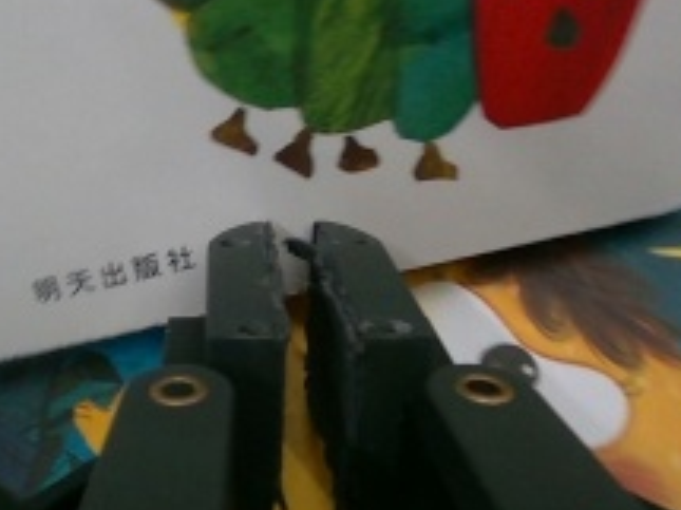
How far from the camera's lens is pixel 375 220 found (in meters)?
0.11

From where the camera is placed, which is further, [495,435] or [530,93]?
[530,93]

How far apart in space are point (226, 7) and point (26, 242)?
45 millimetres

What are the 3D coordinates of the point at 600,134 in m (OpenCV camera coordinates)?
(0.039, -0.019, 0.113)

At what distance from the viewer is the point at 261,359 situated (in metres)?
0.07

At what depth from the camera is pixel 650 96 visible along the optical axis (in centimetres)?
11.3

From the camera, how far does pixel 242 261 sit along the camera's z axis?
86 mm

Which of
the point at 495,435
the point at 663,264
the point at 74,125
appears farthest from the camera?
the point at 663,264

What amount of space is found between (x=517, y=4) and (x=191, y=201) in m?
0.06

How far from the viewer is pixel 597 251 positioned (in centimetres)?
12.0

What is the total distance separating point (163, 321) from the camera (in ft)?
0.35

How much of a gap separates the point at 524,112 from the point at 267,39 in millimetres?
41

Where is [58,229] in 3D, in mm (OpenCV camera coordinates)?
(-42, -4, 99)

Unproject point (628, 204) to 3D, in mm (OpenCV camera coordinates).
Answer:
(45, -8, 118)

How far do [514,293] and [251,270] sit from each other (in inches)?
2.01

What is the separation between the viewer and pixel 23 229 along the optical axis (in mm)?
97

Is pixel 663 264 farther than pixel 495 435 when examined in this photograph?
Yes

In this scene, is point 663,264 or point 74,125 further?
point 663,264

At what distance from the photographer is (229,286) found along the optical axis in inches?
3.08

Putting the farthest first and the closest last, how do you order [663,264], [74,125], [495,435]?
[663,264], [74,125], [495,435]

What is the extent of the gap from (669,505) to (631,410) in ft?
0.04

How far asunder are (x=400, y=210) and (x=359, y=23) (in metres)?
0.03

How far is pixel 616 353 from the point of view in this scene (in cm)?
11.1
